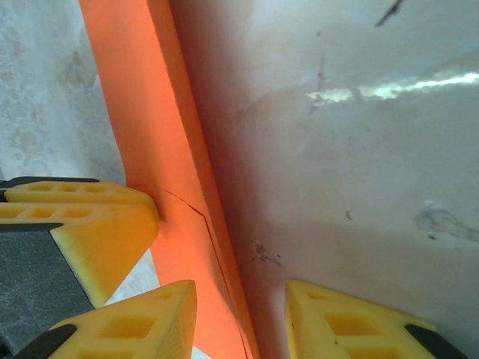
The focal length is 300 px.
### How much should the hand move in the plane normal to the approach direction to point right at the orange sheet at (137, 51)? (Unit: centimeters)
Move the gripper 3.6 centimeters left and 6.9 centimeters up.

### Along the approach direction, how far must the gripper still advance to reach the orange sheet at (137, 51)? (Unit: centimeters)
4.4 centimeters ahead.

